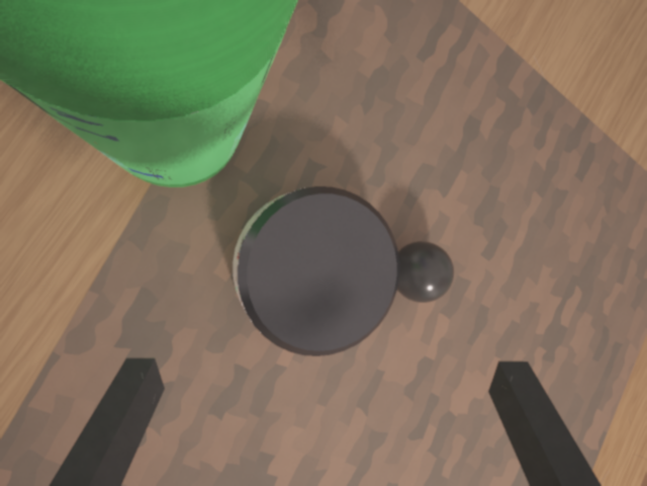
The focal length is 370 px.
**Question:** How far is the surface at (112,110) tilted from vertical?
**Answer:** 0°

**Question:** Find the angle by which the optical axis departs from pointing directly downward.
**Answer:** 18°

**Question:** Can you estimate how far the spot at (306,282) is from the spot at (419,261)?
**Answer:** 6.5 cm

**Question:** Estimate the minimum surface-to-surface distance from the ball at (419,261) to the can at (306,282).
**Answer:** 0.4 cm

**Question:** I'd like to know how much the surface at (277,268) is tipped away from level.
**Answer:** 0°

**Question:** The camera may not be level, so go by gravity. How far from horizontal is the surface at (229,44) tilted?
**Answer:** 64°

